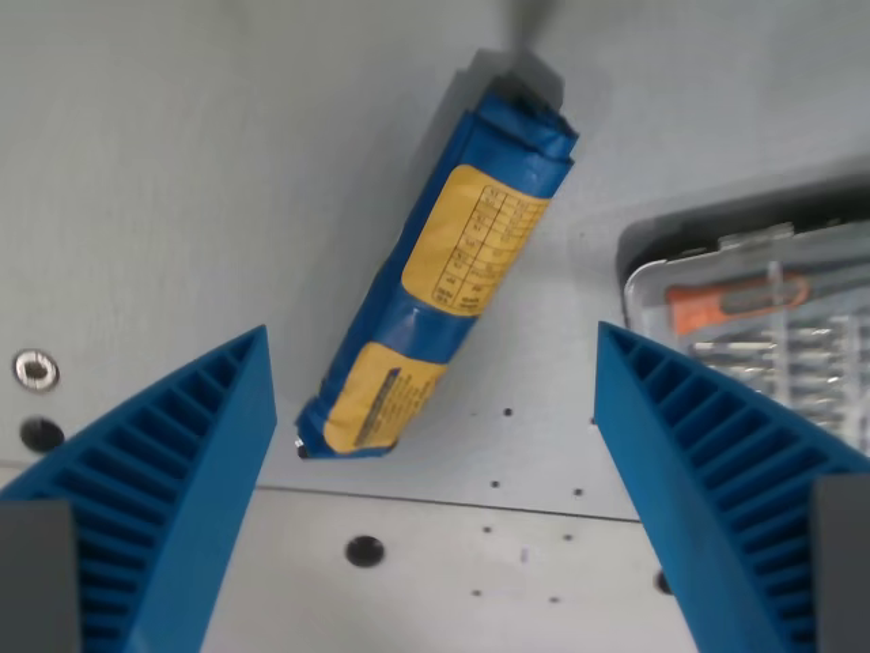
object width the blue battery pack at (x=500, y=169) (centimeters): 3.7
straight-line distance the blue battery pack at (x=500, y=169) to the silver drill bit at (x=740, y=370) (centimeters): 12.6
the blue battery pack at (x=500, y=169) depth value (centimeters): 26.2
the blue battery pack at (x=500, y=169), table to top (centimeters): 3.0
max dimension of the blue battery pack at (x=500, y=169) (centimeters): 14.8
